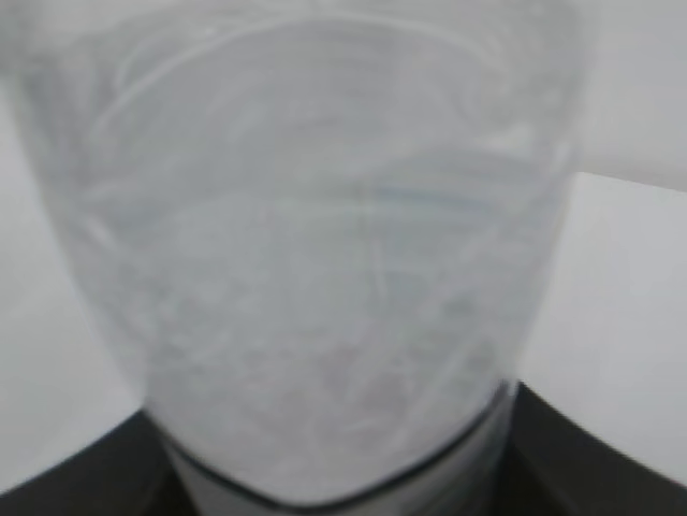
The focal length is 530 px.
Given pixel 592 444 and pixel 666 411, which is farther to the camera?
pixel 666 411

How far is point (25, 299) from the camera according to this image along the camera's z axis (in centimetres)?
27.3

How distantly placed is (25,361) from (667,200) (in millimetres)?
329

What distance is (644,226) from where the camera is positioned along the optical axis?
271 millimetres

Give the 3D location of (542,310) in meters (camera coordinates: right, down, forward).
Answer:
(0.086, 0.031, 0.232)

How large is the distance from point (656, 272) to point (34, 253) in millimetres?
328

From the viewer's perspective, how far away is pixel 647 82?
0.29 meters

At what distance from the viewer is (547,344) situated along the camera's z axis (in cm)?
21.5

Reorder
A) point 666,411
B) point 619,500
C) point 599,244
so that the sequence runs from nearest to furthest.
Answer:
point 619,500 < point 666,411 < point 599,244

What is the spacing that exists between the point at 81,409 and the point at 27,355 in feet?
0.16

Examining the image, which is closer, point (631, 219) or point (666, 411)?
point (666, 411)

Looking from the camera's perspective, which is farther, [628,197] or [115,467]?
[628,197]

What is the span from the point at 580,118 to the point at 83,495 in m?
0.32

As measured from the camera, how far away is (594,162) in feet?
1.08

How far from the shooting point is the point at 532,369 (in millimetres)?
206

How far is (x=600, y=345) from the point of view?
212 mm

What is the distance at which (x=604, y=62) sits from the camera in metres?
0.29

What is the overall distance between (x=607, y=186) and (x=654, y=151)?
0.113 ft

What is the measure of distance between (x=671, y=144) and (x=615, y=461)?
11.21 inches

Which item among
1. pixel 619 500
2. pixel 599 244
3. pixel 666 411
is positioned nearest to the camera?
pixel 619 500

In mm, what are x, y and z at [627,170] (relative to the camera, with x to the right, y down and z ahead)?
(170, -41, 321)

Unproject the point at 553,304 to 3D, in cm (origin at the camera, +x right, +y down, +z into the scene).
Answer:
(9.2, 2.9, 23.4)

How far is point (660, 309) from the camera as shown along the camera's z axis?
224 mm
